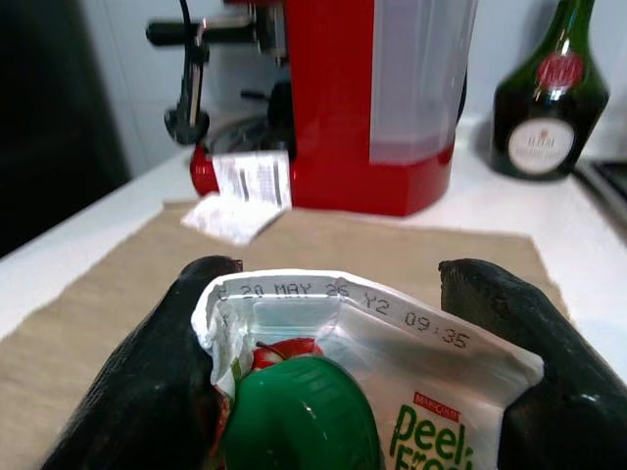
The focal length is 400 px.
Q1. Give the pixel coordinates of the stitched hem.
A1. I don't see a stitched hem.

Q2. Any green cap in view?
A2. yes

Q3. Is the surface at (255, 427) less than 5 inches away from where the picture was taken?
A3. yes

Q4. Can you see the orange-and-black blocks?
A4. no

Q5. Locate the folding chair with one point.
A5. I can't see the folding chair here.

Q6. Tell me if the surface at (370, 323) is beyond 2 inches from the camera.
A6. yes

